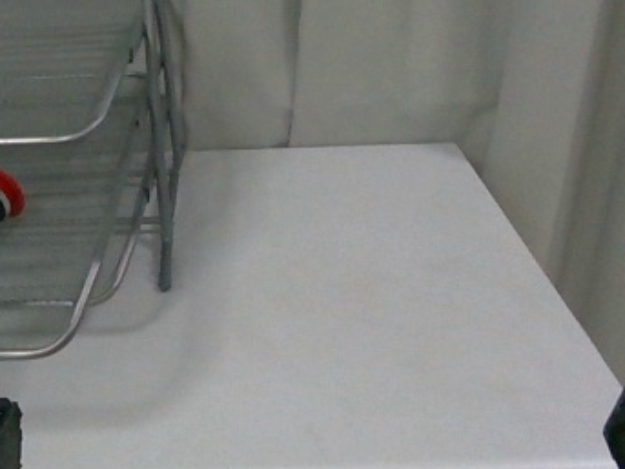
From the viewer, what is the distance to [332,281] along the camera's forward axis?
1.970 ft

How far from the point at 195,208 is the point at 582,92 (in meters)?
0.383

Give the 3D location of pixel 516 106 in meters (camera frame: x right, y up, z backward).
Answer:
(0.202, 0.128, -0.752)

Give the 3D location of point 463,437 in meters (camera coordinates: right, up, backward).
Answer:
(0.093, -0.126, -0.462)

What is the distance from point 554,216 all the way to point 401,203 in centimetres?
17.1

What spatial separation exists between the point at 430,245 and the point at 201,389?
0.264 metres

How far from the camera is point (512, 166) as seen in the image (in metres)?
0.780

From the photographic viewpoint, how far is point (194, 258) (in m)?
0.621

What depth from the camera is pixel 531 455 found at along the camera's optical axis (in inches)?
17.78

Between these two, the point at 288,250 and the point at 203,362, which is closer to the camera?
the point at 203,362

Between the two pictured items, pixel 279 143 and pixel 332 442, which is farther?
pixel 279 143

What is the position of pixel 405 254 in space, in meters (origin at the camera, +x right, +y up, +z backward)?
(0.079, -0.017, -0.641)

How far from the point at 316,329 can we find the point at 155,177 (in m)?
0.191

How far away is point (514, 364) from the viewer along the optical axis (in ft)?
1.717

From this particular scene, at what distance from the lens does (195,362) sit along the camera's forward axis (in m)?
0.509

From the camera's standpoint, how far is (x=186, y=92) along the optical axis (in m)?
0.768

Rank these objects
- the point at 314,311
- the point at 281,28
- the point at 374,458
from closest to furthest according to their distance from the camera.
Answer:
the point at 374,458 → the point at 314,311 → the point at 281,28

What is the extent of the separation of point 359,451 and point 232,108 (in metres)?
0.447

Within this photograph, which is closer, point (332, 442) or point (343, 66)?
point (332, 442)

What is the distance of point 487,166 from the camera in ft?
2.628

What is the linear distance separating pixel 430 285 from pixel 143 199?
25.0 cm

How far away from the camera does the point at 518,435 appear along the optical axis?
0.466 meters

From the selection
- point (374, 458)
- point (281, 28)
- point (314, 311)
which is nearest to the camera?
point (374, 458)
